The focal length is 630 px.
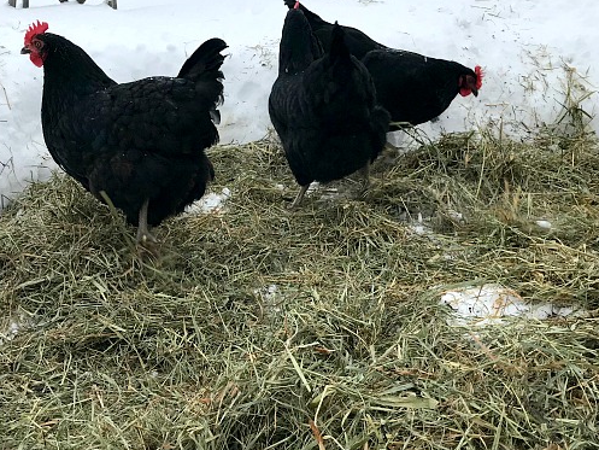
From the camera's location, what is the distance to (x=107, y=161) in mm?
3109

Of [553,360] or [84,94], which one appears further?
[84,94]

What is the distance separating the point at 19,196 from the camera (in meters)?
3.88

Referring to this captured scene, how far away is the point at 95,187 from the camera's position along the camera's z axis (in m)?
3.19

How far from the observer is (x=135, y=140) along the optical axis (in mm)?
3067

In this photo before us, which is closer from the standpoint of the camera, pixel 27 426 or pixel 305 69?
pixel 27 426

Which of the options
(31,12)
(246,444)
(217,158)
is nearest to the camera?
(246,444)

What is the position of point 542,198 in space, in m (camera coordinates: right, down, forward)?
(1.44, -0.16, 3.73)

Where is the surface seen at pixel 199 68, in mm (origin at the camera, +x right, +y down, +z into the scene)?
(-518, -809, 3241)

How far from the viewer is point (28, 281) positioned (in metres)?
3.00

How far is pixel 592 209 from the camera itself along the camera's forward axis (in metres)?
3.51

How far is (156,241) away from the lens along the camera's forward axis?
3.35 metres

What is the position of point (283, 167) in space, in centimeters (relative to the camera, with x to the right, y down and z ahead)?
(-11, -41, 447)

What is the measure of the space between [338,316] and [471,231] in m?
1.21

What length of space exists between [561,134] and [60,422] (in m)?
3.83

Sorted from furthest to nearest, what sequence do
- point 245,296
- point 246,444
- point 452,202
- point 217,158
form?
point 217,158 > point 452,202 > point 245,296 > point 246,444

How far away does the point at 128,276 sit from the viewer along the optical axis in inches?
123

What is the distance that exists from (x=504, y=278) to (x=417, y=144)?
189 cm

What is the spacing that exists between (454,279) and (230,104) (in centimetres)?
255

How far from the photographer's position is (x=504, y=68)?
480 cm

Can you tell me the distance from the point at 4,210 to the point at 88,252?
35.8 inches

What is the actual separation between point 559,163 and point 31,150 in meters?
3.43

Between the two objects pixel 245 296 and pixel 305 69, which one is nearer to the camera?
pixel 245 296
